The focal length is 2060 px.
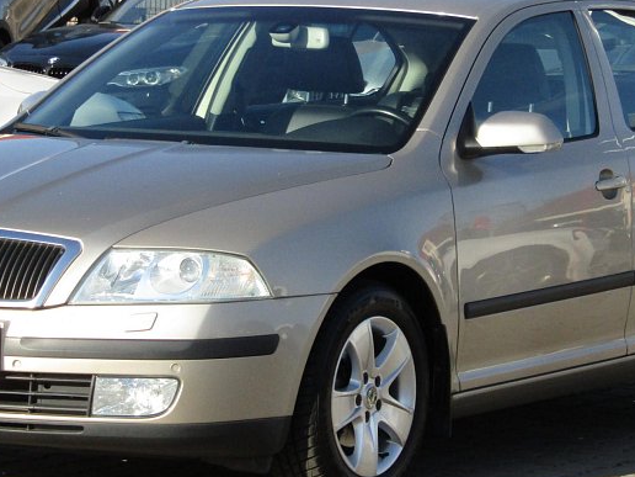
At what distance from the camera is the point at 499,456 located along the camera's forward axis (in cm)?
721

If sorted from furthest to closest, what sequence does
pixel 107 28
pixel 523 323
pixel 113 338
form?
pixel 107 28, pixel 523 323, pixel 113 338

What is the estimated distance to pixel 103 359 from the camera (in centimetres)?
568

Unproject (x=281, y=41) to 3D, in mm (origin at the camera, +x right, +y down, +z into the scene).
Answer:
(-124, -670, 6993)

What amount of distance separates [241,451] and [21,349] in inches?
26.8

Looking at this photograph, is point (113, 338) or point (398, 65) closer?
point (113, 338)

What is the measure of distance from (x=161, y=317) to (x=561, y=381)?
1809 millimetres

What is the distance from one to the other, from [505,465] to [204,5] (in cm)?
197

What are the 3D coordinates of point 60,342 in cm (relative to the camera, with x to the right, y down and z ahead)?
(-71, 28, 568)

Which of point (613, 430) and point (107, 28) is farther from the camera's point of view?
point (107, 28)

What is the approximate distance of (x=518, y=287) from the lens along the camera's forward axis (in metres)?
6.64

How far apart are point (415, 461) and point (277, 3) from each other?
167 centimetres

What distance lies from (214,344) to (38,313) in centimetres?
49

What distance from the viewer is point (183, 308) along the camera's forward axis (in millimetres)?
5672

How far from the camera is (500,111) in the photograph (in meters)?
6.79

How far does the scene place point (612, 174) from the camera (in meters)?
7.06

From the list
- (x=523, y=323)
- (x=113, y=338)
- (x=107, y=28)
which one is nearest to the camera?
(x=113, y=338)

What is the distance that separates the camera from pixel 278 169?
6185 mm

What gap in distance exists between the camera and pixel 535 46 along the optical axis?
7.07m

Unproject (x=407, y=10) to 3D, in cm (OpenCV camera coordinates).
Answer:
(31, -77, 699)

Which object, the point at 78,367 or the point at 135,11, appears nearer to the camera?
the point at 78,367

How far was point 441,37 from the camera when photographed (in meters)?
6.84

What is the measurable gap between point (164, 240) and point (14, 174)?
701mm
